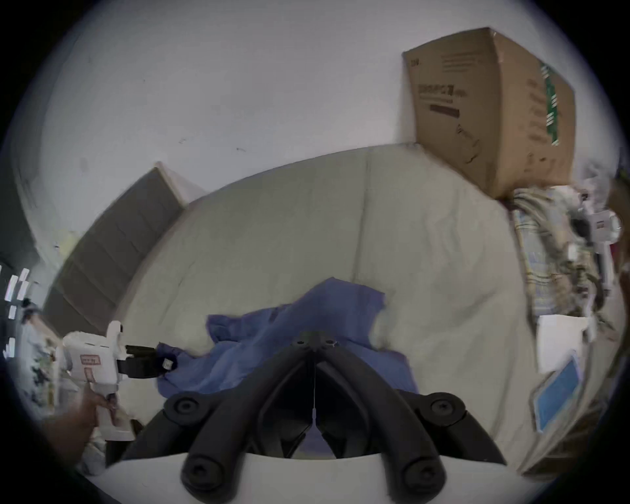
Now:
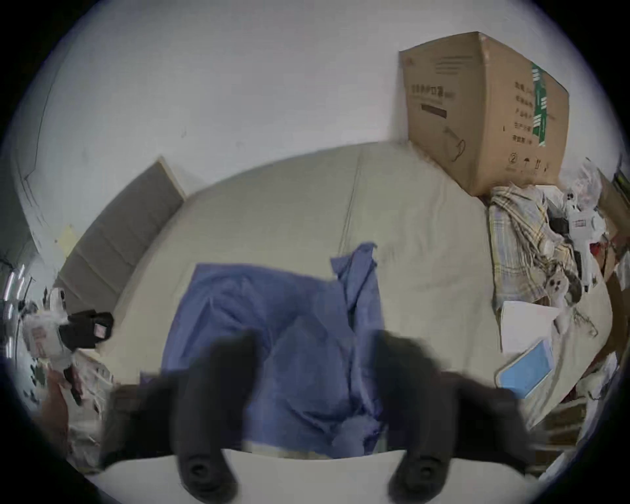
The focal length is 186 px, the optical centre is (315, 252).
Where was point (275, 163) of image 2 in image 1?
[277, 170]
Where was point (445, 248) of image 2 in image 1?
[475, 257]
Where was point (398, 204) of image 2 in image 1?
[418, 209]
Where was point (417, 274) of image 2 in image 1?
[450, 289]
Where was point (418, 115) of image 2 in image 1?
[427, 116]
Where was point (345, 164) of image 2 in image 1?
[353, 168]
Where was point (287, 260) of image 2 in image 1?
[295, 276]
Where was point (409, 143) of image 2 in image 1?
[417, 146]
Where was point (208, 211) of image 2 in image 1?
[206, 220]
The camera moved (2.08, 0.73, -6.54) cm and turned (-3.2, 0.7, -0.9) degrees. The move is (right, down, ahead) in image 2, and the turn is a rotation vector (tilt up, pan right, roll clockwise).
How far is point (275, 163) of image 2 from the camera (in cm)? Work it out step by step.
Same point in image 1: (277, 170)
Lens distortion: too large to triangulate
Estimated depth ≈ 93.6 cm
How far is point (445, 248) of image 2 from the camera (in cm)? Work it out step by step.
Same point in image 1: (475, 257)
Lens distortion: too large to triangulate
Estimated depth ≈ 33.4 cm
